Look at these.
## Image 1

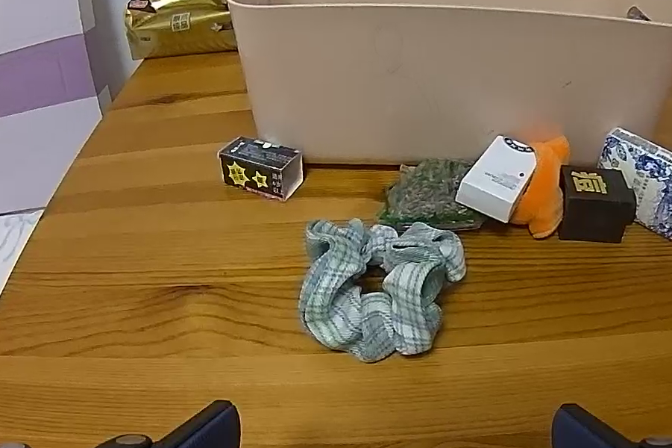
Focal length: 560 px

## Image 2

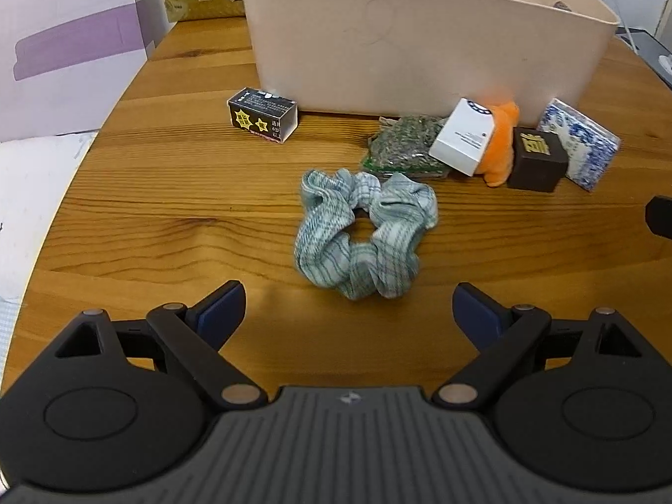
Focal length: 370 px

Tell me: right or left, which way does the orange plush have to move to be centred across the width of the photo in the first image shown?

left

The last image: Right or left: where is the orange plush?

right

